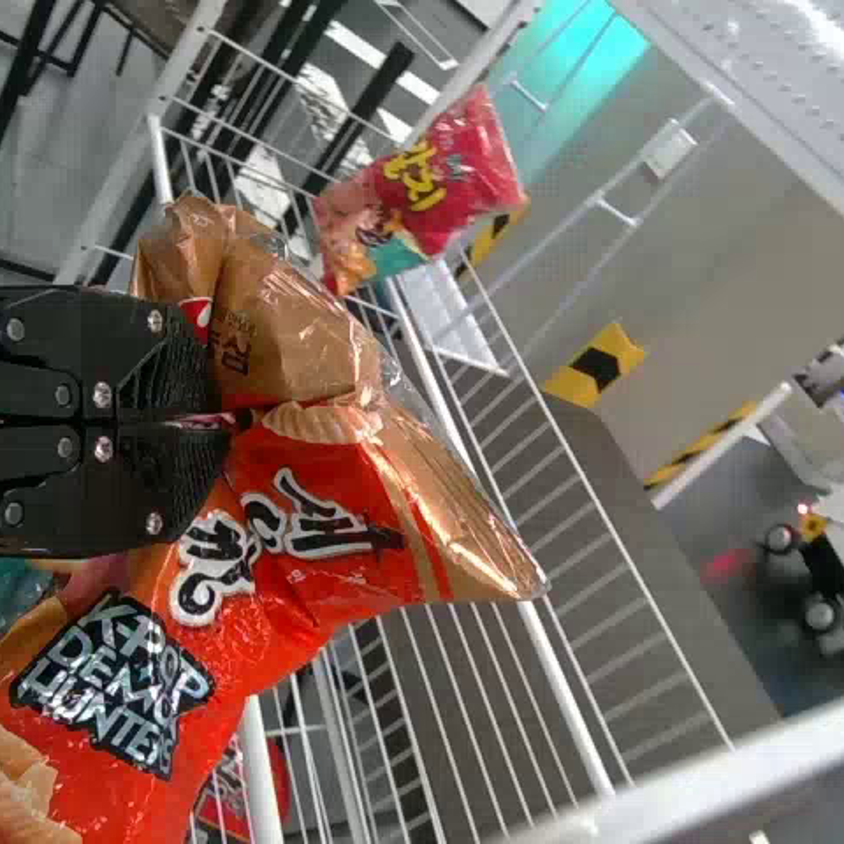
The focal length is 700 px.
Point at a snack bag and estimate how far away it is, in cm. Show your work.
Position in the image: (389, 218)
Edge pixels: (323, 253), (505, 141)
Span in pixels = √((505 − 323)² + (253 − 141)²) = 214 px
Actual span ≈ 20.0 cm
Depth = focal length × actual span ÷ span in pixels = 700 × 20.0 ÷ 214 = 65.4 cm
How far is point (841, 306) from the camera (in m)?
1.92
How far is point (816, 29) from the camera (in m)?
0.47
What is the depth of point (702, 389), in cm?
203.9
